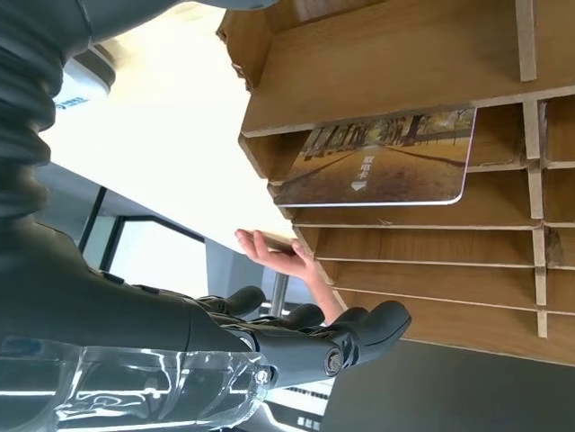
The depth of the surface at (x=501, y=343) is 183 mm.
Looking through the camera, the surface at (x=393, y=197) is about 98 mm away.
Between the surface at (x=386, y=198) and the surface at (x=538, y=282), the object deeper in the scene is the surface at (x=538, y=282).
Relative to the camera, the surface at (x=312, y=220) sits at a depth of 171 mm.
Looking at the surface at (x=428, y=290) and the surface at (x=325, y=23), the camera sits closer to the surface at (x=325, y=23).
